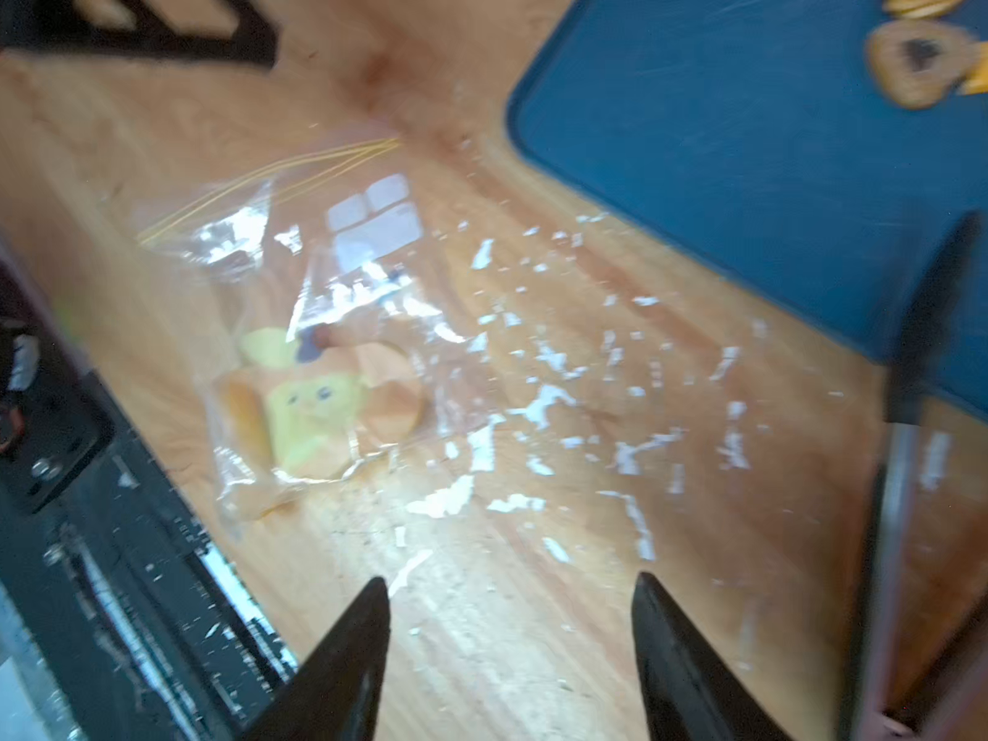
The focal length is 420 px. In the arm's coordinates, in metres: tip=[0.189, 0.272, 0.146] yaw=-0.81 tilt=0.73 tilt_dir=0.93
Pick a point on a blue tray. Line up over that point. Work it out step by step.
Blue tray: at (709, 114)
Where the gripper would land: (551, 530)
Offset right in the picture ≈ 0.101 m
Offset up in the picture ≈ 0.226 m
Picture right, in the arm's axes = (cos(yaw), sin(yaw)) = (cos(-0.81), sin(-0.81)) = (0.689, -0.724)
Picture up, in the arm's axes = (-sin(yaw), cos(yaw)) = (0.724, 0.689)
Move = offset right × picture right + offset up × picture up = 0.101 × (0.689, -0.724) + 0.226 × (0.724, 0.689) = (0.233, 0.083) m
Target = tip + move = (0.189, 0.272) + (0.233, 0.083) = (0.422, 0.355) m
Length of the move = √(0.233² + 0.083²) = 0.247 m
Lined up to begin with (within 0.02 m)? 0.247 ≥ 0.02, so no
